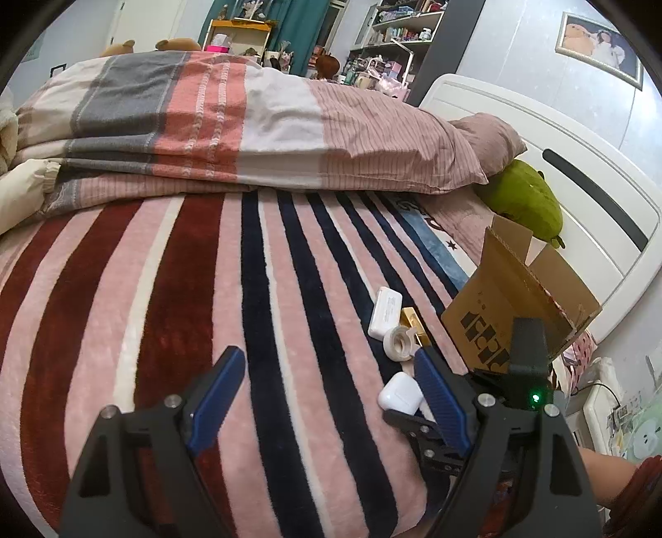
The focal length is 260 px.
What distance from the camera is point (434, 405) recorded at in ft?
0.288

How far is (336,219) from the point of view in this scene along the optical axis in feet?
1.559

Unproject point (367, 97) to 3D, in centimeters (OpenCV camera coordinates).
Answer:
(9.6, -46.3, 51.9)

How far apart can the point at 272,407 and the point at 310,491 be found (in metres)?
0.081

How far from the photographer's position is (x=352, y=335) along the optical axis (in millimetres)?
285

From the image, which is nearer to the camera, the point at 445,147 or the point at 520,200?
the point at 445,147

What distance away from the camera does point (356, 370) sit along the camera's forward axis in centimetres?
25.1

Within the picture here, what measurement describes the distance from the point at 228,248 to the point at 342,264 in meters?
0.166

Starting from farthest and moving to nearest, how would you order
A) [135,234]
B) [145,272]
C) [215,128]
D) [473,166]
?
[473,166]
[215,128]
[135,234]
[145,272]

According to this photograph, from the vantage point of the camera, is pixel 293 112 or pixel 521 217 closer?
pixel 293 112

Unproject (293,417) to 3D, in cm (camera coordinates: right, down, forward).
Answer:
(-3.1, 11.9, 19.5)

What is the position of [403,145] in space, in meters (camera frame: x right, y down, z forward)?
(0.164, -0.301, 0.492)

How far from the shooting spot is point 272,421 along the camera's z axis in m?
0.186

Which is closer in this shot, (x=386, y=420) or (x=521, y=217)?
(x=386, y=420)

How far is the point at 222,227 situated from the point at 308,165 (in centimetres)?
20.7

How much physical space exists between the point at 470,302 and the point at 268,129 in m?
0.444

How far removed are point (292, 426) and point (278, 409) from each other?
0.063 feet

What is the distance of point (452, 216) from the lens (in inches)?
23.24

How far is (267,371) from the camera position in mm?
220

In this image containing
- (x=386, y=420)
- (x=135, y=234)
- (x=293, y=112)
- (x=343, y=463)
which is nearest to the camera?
(x=343, y=463)

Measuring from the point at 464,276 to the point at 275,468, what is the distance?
47.4 cm

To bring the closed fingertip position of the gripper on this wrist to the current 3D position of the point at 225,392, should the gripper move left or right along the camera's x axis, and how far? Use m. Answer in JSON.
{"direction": "left", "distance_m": 0.041}

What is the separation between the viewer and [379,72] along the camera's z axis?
5.117 feet

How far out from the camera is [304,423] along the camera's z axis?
19.3cm

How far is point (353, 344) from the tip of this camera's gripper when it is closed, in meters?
0.152

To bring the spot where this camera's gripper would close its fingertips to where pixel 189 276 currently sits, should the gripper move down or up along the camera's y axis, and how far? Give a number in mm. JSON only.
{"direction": "up", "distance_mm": 39}

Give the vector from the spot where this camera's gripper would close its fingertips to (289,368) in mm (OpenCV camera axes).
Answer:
(-39, 50, 99)
